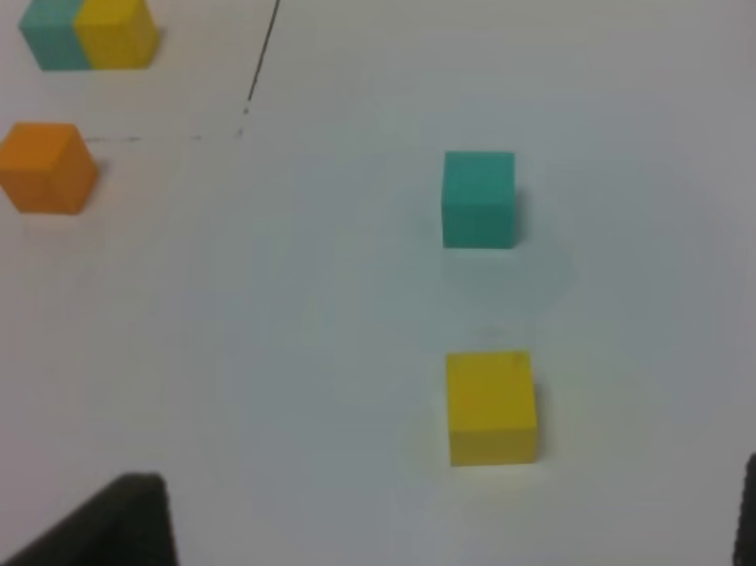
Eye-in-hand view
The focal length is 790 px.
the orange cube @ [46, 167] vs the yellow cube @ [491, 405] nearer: the yellow cube
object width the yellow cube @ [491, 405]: 39 millimeters
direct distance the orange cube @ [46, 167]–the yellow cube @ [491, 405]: 293 millimeters
